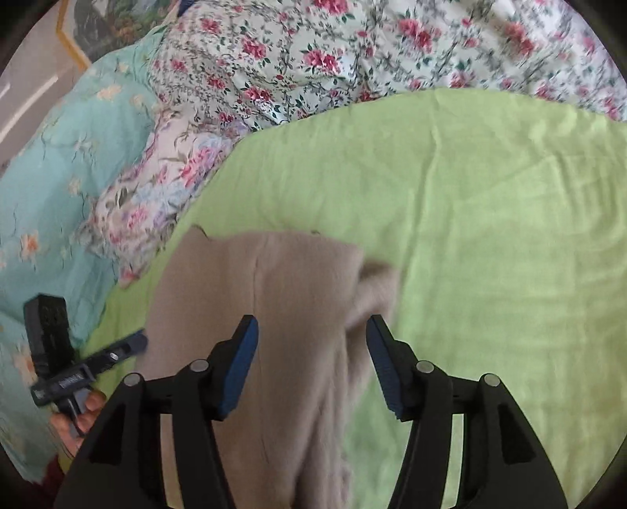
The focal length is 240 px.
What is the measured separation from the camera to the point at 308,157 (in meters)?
0.307

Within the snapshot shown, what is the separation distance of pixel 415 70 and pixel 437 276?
0.939 ft

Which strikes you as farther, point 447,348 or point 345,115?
point 345,115

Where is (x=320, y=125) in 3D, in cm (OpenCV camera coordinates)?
(1.4, -20.2, 32.9)

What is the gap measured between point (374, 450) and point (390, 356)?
0.314 feet

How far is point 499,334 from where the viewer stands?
12.3cm

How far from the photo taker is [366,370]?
143 mm

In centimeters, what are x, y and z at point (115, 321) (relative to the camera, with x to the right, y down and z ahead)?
(-42.8, 13.7, 38.6)

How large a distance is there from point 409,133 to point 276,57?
0.235 metres

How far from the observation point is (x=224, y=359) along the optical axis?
82 millimetres

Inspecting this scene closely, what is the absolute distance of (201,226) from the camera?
379mm

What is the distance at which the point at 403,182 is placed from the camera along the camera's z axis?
214 millimetres

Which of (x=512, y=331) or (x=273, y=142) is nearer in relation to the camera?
(x=512, y=331)

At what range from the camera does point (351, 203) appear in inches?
9.31

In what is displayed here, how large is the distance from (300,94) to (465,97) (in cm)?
26.3

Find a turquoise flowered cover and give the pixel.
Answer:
(59, 175)

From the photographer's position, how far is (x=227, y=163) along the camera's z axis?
42.6cm

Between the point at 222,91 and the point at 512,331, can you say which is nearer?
the point at 512,331
